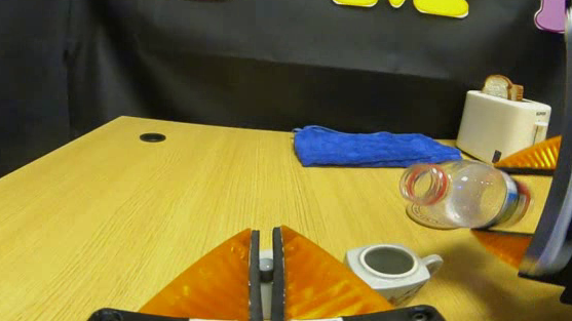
- Of the two, the desk at <108, 214> and the blue cloth at <370, 146>, which is closest to the camera?
= desk
- Which would the camera see as farther away: the white toaster at <504, 123> or the teapot at <390, 266>?
= white toaster
- How far into the scene is pixel <282, 158>, counting from the camera in inches? Leave out the unit.
= 23.6
- In this photo, does pixel <511, 115> lie less than 50 inches from the point the shot was taken from? Write 1 for yes and 0 for no.
= 1
- Where along the depth axis is pixel <128, 49>, counting from the camera in inches? Leave out the unit.
= 28.1
- Need depth of pixel <342, 29> from the camera. I need it in inches. Leave out the unit.
= 26.5
- How much distance separates the camera from pixel <389, 172> in inches? Leave out the unit.
= 22.4
- How far is pixel <287, 191> from me, looking through this camera in inches? Leave out the unit.
= 18.6
